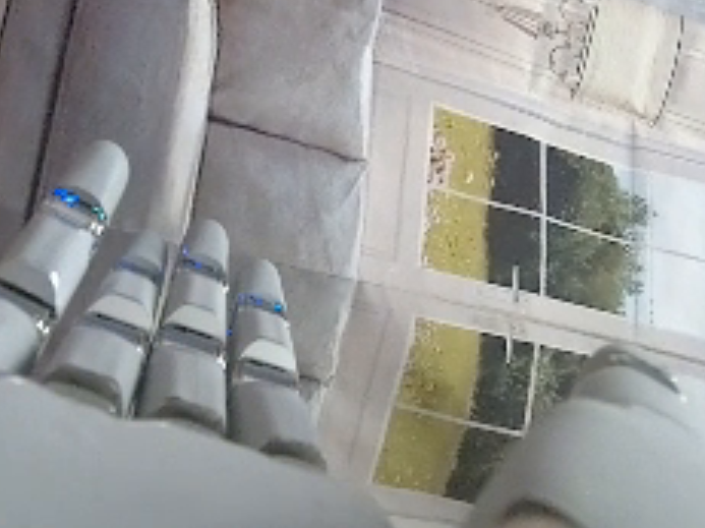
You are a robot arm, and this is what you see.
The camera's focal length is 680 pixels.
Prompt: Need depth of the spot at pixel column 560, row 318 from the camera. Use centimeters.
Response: 66.0

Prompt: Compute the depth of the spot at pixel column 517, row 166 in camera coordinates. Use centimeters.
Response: 67.9

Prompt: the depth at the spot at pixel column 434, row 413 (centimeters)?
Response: 62.0

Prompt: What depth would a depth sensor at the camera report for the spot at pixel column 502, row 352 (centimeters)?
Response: 63.2

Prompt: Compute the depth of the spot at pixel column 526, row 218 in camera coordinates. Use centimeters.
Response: 66.9

